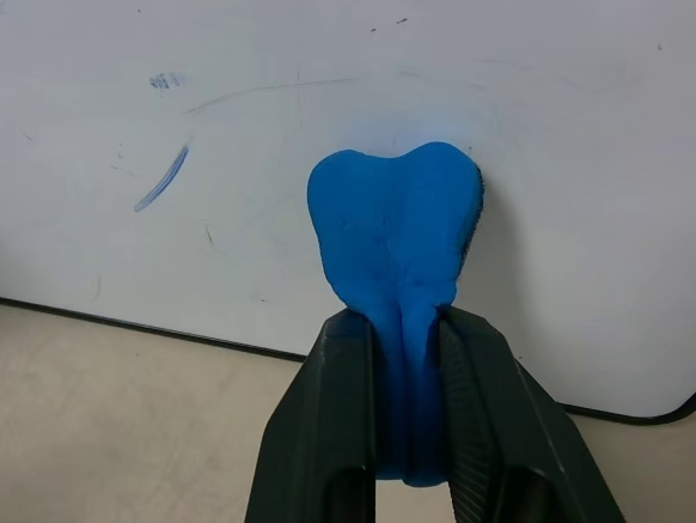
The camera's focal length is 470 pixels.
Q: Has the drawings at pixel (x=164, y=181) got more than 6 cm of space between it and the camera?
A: Yes.
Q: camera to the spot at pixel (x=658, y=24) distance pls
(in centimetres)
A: ~8.1 cm.
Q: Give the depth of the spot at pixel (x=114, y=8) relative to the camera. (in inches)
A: ~3.9 in.
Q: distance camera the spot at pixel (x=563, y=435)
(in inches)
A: ~2.5 in.
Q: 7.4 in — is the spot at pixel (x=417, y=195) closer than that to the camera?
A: Yes.
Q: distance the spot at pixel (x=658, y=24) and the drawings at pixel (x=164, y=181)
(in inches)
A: ~4.5 in.
